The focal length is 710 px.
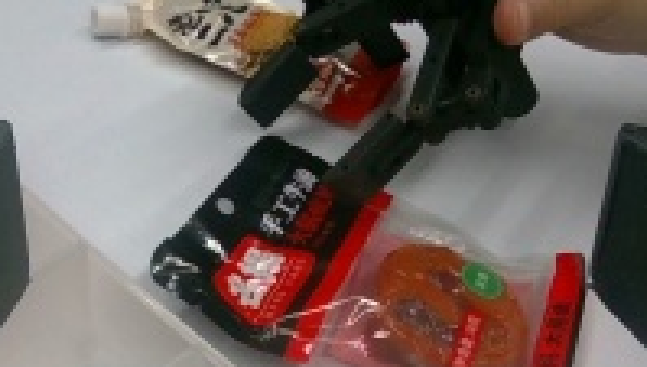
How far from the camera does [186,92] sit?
0.371 meters

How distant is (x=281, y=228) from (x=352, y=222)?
0.031 meters

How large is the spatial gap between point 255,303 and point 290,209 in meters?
0.056

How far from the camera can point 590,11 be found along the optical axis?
290mm

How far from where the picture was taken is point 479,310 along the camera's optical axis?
0.266 meters

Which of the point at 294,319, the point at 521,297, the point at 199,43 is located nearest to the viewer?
the point at 294,319

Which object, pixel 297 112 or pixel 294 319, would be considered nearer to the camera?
pixel 294 319

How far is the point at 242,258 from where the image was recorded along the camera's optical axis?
0.915 feet

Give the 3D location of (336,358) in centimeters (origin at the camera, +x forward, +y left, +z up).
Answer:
(25.6, -0.4, -6.3)

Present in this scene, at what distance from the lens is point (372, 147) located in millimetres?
282

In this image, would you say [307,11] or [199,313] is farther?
[307,11]

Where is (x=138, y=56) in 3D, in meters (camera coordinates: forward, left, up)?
(0.388, 0.104, 0.071)

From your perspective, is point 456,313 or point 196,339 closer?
point 196,339

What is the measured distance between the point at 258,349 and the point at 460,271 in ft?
0.286

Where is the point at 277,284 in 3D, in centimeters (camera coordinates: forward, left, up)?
(27.0, 1.8, -3.9)

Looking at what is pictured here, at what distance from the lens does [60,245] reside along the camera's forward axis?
0.705ft

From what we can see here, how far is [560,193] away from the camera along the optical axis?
0.365m

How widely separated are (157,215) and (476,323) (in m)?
0.137

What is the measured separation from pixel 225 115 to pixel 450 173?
118 millimetres

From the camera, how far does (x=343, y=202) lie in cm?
31.6

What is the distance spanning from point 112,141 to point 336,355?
15.4cm

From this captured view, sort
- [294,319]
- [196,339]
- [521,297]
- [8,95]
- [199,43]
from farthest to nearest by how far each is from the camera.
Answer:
[199,43], [8,95], [521,297], [294,319], [196,339]

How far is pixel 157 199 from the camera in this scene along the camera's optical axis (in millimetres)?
308
